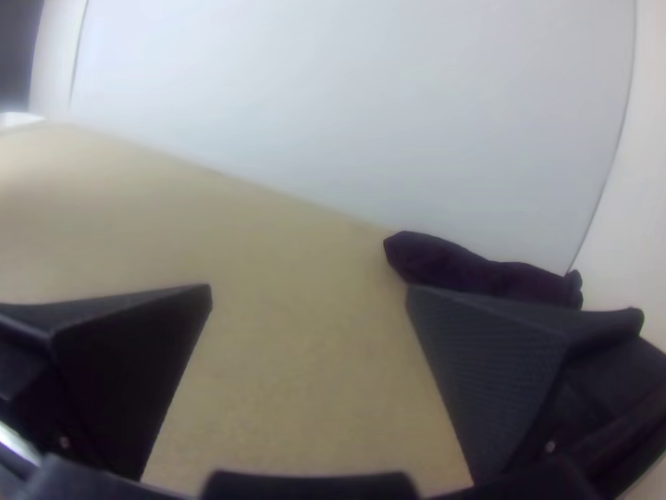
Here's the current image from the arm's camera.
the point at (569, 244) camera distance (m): 0.671
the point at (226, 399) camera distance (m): 0.198
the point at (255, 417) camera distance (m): 0.193
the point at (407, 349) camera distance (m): 0.297
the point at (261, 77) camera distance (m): 0.673
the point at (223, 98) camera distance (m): 0.716
